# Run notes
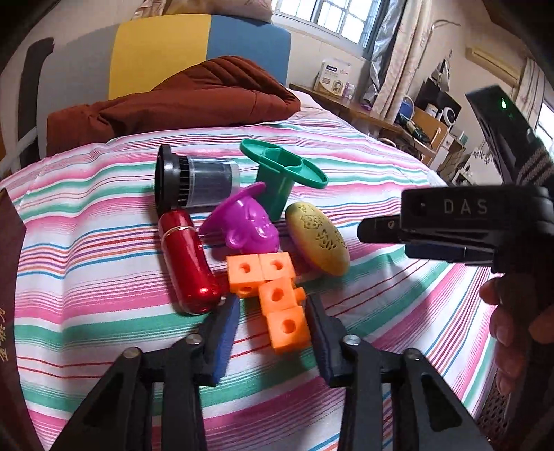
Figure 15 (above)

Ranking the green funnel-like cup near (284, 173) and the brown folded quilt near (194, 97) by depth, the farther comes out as the brown folded quilt.
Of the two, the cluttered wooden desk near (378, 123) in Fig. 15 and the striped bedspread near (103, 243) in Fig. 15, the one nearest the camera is the striped bedspread.
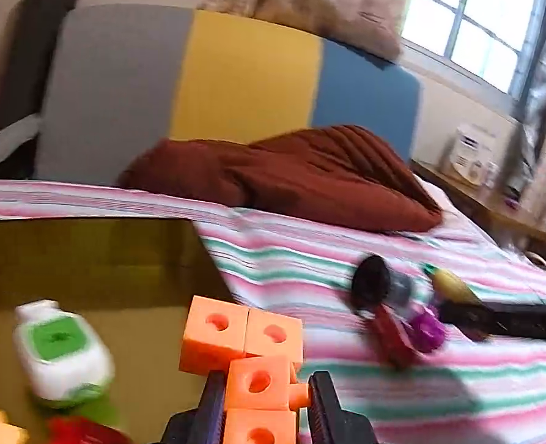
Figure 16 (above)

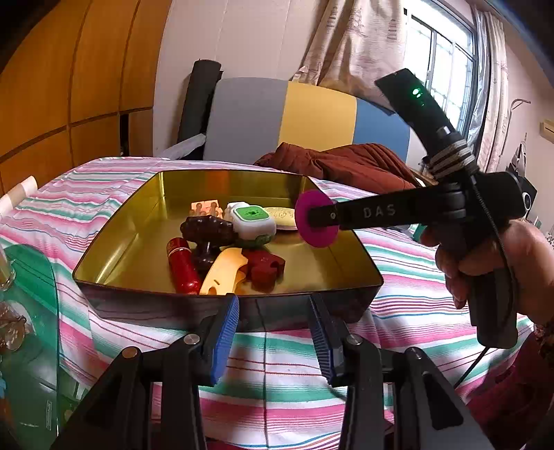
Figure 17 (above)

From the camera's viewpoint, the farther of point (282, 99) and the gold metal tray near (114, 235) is point (282, 99).
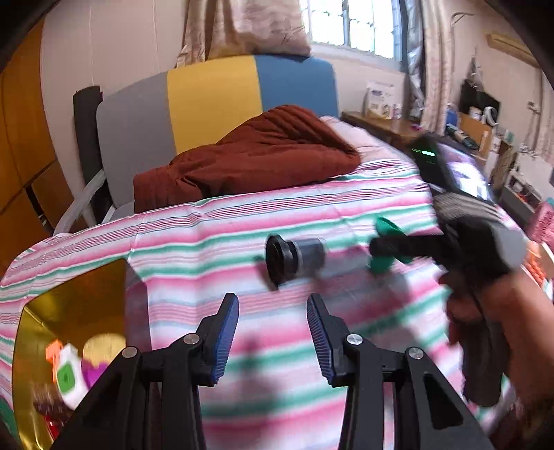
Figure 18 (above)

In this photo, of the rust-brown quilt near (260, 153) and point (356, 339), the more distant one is the rust-brown quilt near (260, 153).
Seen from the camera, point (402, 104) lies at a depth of 1113mm.
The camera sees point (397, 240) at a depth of 135mm.
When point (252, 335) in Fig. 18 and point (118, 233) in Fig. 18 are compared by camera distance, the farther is point (118, 233) in Fig. 18.
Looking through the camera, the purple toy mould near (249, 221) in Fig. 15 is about 133mm away.
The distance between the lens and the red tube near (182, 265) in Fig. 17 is 186mm.
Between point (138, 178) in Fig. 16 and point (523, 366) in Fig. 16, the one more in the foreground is point (523, 366) in Fig. 16.
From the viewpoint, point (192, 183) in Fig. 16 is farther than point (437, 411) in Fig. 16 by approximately 273mm.
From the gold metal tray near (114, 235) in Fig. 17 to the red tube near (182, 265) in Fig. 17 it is 104mm.
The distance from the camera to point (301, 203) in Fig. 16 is 544mm.
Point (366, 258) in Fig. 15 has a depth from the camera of 181mm.
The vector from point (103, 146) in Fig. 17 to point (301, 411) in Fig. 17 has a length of 1215mm.
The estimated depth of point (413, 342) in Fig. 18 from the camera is 173mm.
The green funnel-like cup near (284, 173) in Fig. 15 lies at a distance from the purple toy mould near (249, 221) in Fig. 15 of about 42mm.
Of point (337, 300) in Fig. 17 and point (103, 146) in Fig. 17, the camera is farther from point (103, 146) in Fig. 17.
